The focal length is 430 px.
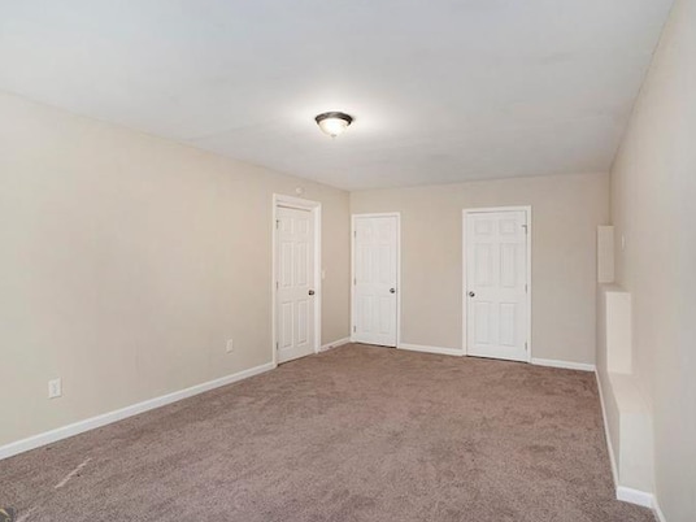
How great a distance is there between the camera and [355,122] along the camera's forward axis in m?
3.43

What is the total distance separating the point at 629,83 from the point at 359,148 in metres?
2.26

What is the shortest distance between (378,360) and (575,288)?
2.59 meters

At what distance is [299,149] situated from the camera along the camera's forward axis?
14.0 feet

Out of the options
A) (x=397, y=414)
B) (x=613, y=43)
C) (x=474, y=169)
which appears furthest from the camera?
(x=474, y=169)

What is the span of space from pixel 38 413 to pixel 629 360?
13.8ft

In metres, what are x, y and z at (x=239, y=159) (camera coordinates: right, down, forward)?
(-1.16, -1.09, 4.65)

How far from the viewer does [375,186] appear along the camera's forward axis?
6.31 m

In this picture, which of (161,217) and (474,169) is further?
(474,169)

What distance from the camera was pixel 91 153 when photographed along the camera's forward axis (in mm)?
3339

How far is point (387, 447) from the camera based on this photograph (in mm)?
3059

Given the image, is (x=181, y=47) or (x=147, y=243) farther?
(x=147, y=243)

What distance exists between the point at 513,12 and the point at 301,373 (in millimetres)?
4112

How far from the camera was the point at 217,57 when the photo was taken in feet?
7.67

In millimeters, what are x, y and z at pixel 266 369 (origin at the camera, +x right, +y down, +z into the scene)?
(-948, 1266, 5090)

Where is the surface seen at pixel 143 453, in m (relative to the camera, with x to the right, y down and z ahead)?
(-1.38, 1.30, 2.94)

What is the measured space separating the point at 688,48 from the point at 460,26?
91 cm

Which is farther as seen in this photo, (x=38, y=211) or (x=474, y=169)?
(x=474, y=169)

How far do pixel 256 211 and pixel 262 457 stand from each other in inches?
112

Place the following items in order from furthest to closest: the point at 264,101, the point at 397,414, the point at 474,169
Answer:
the point at 474,169 → the point at 397,414 → the point at 264,101

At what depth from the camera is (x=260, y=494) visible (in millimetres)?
2459

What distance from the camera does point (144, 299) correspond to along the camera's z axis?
375cm

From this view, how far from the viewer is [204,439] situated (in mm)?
3188
